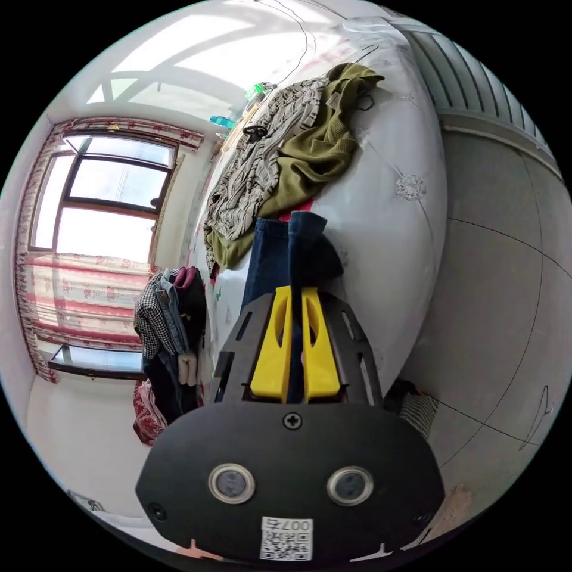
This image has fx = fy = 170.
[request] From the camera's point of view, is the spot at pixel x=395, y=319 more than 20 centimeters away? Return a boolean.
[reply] false
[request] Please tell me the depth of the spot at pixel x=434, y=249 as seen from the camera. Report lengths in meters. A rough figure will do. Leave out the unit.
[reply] 0.11
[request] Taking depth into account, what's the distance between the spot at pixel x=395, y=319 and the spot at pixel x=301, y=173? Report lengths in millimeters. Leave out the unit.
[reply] 193
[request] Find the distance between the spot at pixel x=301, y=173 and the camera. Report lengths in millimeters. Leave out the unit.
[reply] 178
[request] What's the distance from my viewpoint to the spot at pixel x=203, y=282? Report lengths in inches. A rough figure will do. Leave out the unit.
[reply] 26
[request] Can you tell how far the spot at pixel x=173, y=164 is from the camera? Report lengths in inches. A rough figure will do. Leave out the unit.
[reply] 45
